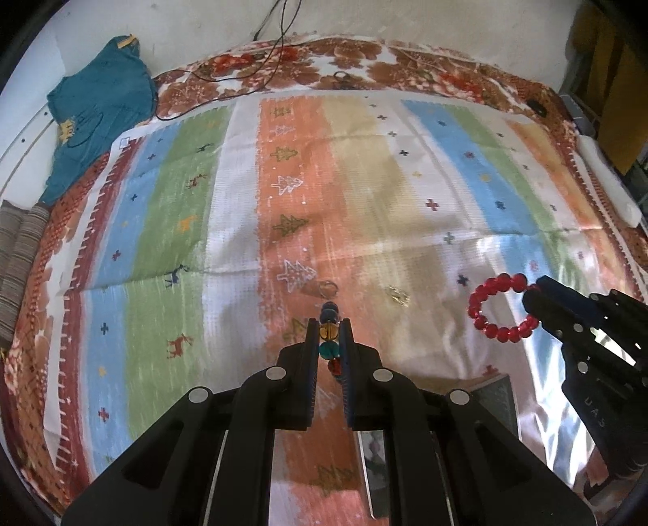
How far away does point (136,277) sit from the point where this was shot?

The depth is 25.6 centimetres.

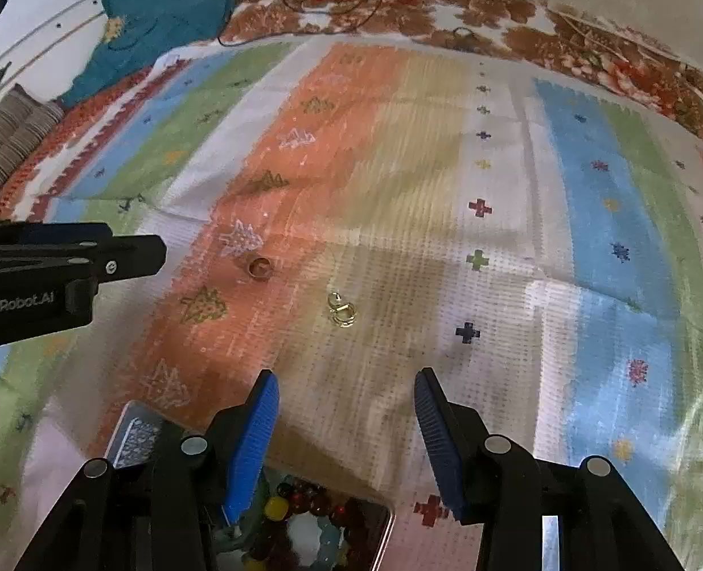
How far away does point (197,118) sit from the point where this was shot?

The depth is 39.6 centimetres.

